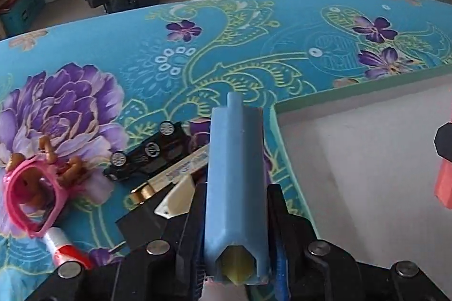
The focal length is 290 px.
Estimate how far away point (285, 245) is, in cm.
8.0
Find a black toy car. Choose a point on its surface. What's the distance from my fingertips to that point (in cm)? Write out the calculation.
Where the fingertips would meet: at (234, 191), depth ≈ 13.1 cm
Black toy car: at (166, 145), depth ≈ 21.7 cm
Forward = object depth − fingertip depth = 21.7 − 13.1 = 8.6 cm
Right of the fingertips ≈ -5.1 cm
Down from the fingertips ≈ -1.2 cm
Total distance = √(forward² + right² + down²) = √(8.6² + (-5.1)² + (-1.2)²) = 10.1 cm
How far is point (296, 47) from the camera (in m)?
0.32
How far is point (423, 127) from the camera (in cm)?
24.3
